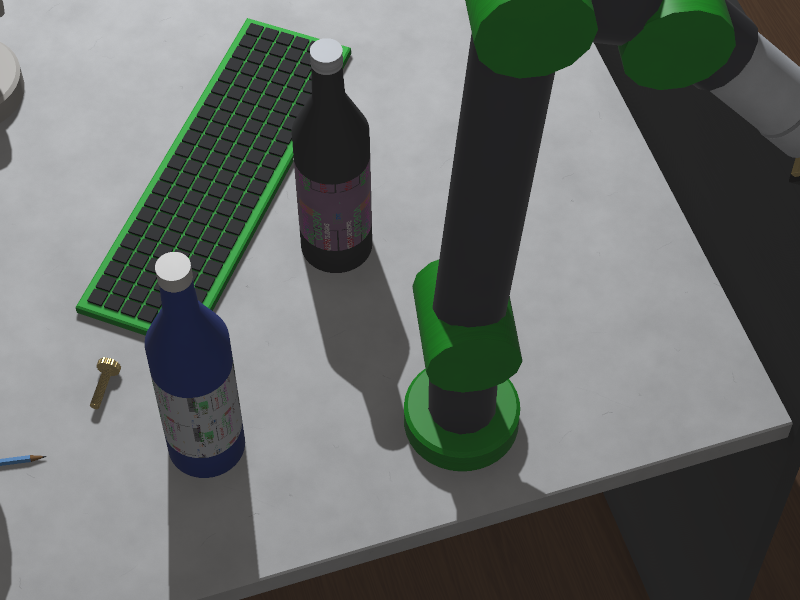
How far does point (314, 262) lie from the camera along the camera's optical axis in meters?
1.818

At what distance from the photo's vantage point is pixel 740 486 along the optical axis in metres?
1.915

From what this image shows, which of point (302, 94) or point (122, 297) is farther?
point (302, 94)

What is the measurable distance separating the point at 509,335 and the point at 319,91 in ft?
0.978

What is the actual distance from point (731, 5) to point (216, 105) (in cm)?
75.6

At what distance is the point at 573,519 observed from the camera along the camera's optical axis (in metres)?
2.462

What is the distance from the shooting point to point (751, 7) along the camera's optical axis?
3022mm

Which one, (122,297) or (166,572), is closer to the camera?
(166,572)

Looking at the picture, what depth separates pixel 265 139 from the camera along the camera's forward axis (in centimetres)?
190.2

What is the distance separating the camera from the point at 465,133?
4.360 ft

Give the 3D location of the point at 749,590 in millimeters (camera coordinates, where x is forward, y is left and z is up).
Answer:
(2029, -408, -339)

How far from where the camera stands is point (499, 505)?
1.668m

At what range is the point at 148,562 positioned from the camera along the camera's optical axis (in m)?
1.634

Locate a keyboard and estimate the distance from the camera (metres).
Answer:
[211, 178], 1.872 metres

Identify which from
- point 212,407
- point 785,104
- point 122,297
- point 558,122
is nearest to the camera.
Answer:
point 785,104

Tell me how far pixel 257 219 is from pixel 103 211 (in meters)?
0.169

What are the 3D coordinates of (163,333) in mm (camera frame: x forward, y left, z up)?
(1514, 206, -29)

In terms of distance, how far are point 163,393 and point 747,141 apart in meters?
0.596
